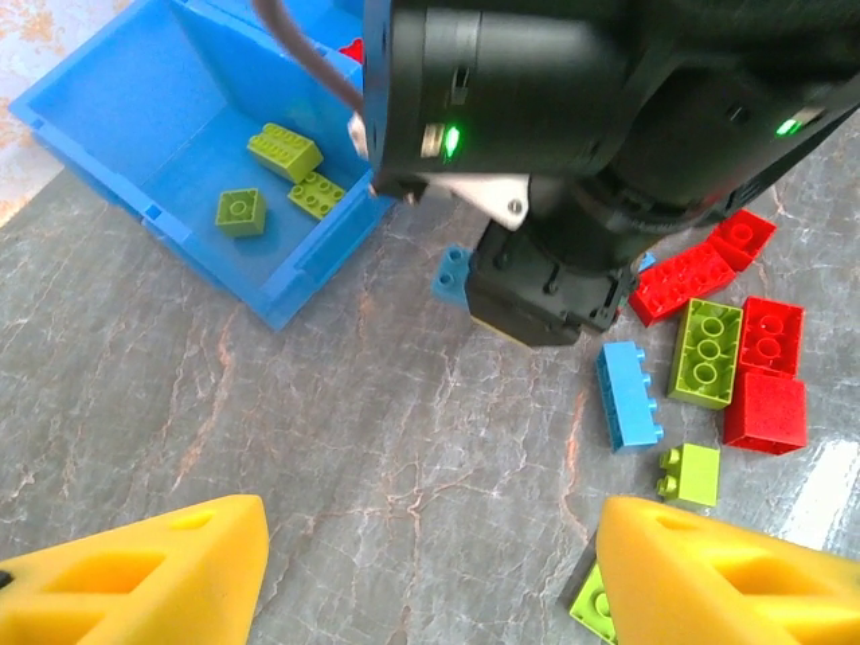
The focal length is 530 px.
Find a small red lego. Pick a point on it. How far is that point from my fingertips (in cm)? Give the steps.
Where the fingertips would meet: at (430, 519), depth ≈ 9.4 cm
Small red lego: at (766, 415), depth ≈ 29.8 cm
Ahead = object depth − fingertip depth = 29.8 − 9.4 = 20.4 cm
Right of the fingertips ≈ 19.4 cm
Down from the fingertips ≈ 1.8 cm
Distance = √(ahead² + right² + down²) = √(20.4² + 19.4² + 1.8²) = 28.2 cm
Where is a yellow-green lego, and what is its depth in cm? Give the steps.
Pixel: (317, 195)
Edges: (305, 210), (327, 180)
Size in the image = √((327 − 305)² + (210 − 180)²) = 37 px
True size ≈ 3.1 cm
Depth = focal length × true size / size in the image = 530 × 3.1 / 37 = 44.4 cm
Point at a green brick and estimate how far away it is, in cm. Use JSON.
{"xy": [708, 332], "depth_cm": 34.3}
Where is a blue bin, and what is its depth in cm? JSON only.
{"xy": [153, 110], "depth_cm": 44.5}
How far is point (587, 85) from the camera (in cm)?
11.7
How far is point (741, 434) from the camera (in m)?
0.302
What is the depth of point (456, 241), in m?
0.408
